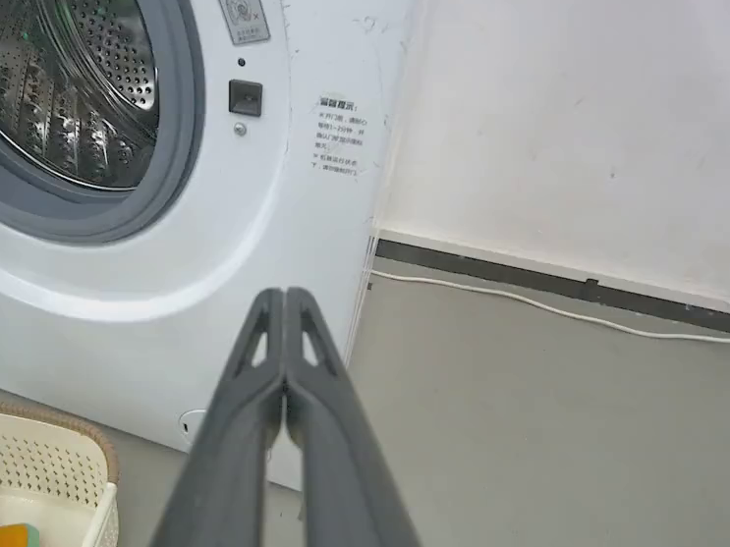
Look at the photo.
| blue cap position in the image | not in view |
